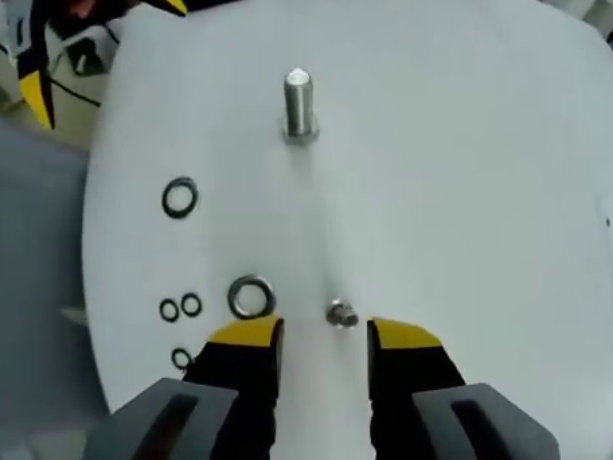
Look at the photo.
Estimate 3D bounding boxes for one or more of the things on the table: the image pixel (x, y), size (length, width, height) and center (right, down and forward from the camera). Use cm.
- silver metal bolt: [301, 127]; [2.4, 2.0, 6.8]; [-0.3, -8.6, 19.8] cm

